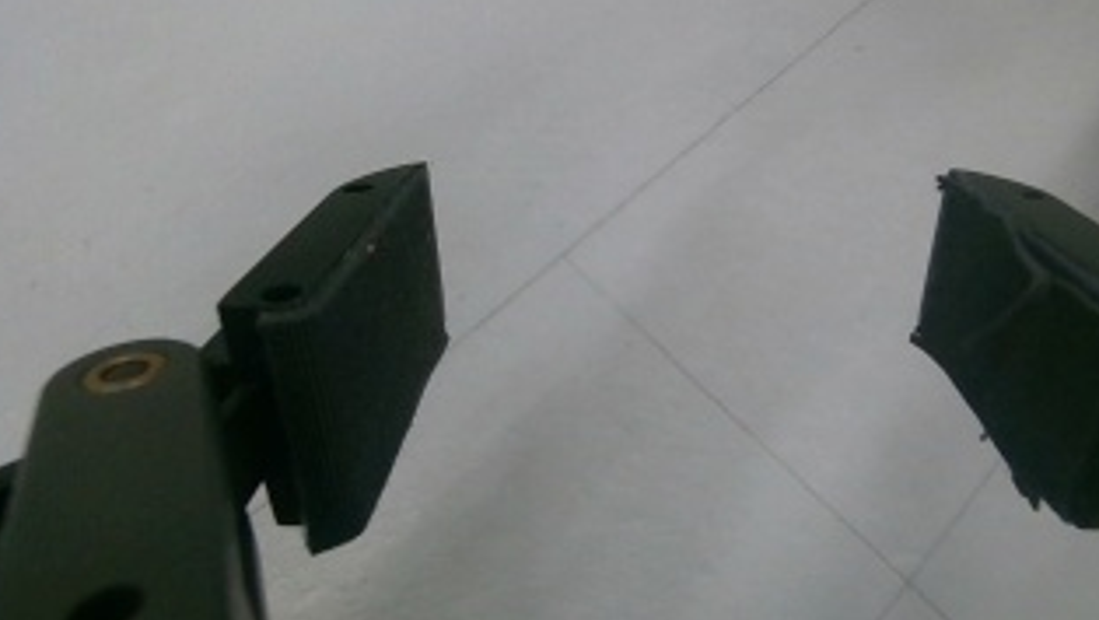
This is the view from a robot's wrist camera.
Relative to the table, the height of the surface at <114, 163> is 0 mm.
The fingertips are 49 mm off the table.
